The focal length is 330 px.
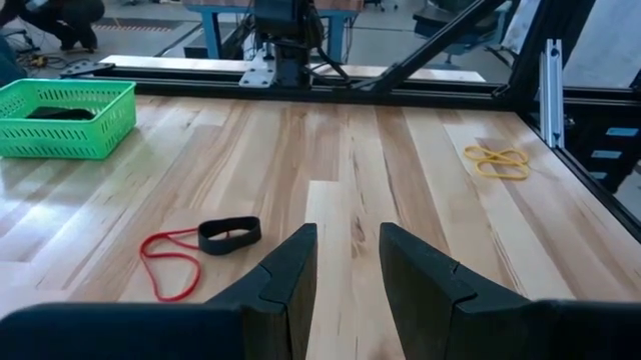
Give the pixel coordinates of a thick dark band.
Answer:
(229, 235)

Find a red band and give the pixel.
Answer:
[168,262]

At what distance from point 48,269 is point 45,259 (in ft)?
0.04

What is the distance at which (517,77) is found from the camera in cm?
49.1

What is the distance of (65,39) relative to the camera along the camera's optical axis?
10.648 feet

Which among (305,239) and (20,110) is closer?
(305,239)

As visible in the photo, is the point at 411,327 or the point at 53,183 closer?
the point at 411,327

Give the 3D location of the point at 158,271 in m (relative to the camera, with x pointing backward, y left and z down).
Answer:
(-0.262, 0.133, 0.072)

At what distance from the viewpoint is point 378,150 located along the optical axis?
0.41 meters

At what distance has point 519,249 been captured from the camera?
0.955 ft

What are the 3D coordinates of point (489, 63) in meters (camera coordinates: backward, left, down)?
(-3.366, -1.742, -1.251)

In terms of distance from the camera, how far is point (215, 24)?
147.1cm

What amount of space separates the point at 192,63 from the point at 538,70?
1.975 ft

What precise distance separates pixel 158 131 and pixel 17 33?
4164 mm

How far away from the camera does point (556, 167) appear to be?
0.40m

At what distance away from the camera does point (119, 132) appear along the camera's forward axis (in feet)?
1.32

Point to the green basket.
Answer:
[65,118]

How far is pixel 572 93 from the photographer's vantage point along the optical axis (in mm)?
527

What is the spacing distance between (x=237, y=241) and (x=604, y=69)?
2798mm
